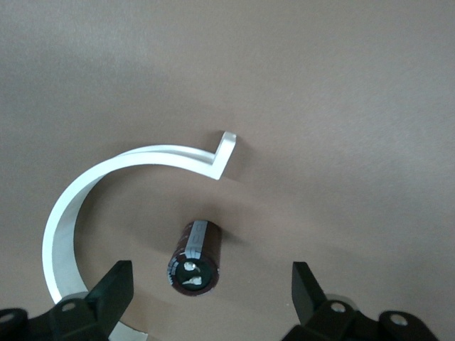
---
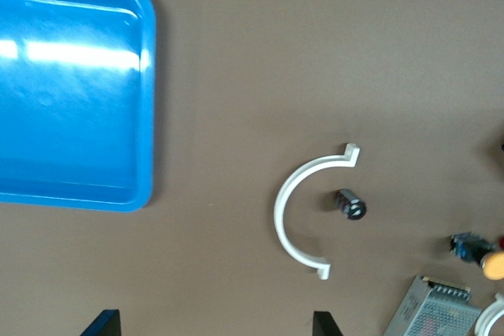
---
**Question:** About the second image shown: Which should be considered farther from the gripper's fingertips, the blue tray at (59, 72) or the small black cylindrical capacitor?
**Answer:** The blue tray

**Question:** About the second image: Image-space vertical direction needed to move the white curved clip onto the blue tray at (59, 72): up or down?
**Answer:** Up

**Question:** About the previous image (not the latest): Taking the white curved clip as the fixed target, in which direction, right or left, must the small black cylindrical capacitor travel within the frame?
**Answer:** Left

